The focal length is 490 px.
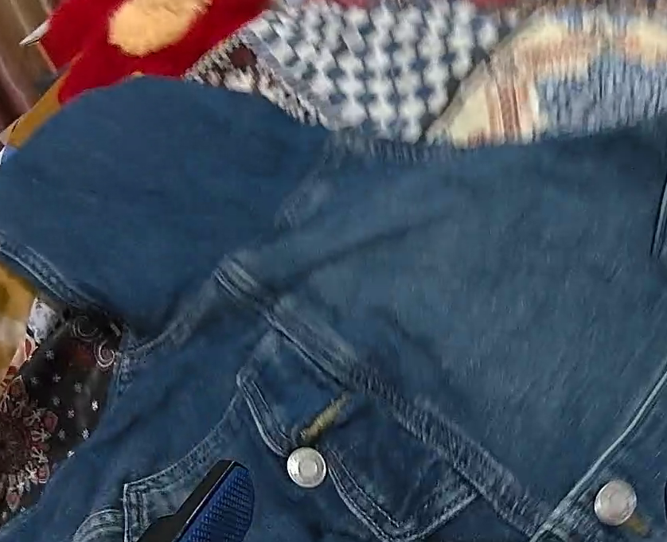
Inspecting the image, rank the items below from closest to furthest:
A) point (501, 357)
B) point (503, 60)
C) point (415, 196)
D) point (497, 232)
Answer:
point (501, 357), point (497, 232), point (415, 196), point (503, 60)

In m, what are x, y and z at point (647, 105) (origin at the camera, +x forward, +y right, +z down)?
(0.226, 0.171, -0.101)

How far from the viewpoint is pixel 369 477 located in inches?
6.80

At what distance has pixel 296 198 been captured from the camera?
30.0cm

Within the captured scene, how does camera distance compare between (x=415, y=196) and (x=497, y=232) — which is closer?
(x=497, y=232)

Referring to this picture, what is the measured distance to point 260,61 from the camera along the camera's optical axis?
358 mm

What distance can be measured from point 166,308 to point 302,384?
0.12 m

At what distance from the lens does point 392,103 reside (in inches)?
12.99

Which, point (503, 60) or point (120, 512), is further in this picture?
point (503, 60)

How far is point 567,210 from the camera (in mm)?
205

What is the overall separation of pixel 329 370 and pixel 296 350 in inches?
0.94

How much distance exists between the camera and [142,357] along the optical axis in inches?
10.96

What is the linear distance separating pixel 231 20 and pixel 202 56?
2.50 inches

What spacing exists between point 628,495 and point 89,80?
0.59 metres

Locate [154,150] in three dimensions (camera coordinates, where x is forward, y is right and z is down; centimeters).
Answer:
(30.9, -12.4, -8.1)

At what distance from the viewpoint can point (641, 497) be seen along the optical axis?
5.43 inches

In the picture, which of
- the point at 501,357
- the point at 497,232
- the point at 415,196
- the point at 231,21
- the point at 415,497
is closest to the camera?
the point at 415,497

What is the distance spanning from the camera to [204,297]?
0.28 meters

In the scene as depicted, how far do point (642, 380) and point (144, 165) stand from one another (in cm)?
31.0

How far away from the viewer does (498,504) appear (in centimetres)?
15.2

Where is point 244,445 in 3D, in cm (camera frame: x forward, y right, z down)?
(21.4, -4.4, 7.8)

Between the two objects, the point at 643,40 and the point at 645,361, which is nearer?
the point at 645,361

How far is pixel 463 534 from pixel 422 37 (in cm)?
32.0
